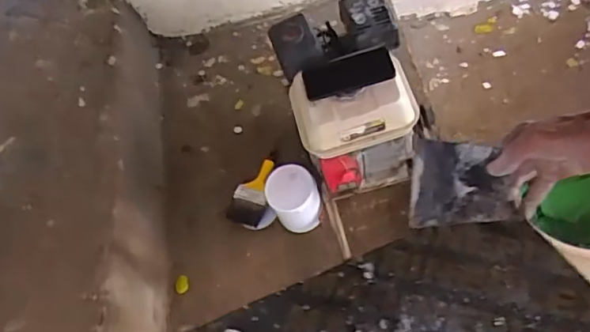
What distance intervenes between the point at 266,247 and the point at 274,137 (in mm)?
367

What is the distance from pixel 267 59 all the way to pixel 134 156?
0.54 m

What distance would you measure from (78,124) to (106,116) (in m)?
0.07

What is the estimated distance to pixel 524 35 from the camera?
1.77m

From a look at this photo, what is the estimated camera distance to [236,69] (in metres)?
1.68

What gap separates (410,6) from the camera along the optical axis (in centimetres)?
186.9

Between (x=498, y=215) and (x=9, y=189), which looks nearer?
(x=498, y=215)

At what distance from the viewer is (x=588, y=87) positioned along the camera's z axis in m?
1.67

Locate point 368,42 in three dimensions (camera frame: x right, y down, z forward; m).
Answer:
(0.153, -0.256, 1.116)

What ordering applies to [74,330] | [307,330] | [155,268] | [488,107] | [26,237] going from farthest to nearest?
1. [488,107]
2. [155,268]
3. [26,237]
4. [74,330]
5. [307,330]

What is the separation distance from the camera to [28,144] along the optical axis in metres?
1.35

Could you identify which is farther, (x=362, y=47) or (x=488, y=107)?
(x=488, y=107)

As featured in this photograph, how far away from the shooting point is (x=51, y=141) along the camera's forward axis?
1335 mm

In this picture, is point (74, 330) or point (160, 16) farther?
point (160, 16)

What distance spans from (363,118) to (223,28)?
901 mm

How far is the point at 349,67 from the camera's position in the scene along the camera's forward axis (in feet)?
3.66

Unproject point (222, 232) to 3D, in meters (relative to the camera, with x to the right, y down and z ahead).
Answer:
(-0.183, 0.167, 1.367)

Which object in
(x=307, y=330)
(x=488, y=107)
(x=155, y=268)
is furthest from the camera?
(x=488, y=107)

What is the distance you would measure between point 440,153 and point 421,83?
115.6 centimetres

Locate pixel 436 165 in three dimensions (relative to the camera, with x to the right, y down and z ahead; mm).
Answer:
(156, 0, 595)

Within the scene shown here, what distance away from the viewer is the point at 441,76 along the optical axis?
1.72m

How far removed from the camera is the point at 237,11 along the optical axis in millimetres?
1765

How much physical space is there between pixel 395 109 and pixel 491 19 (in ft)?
3.29
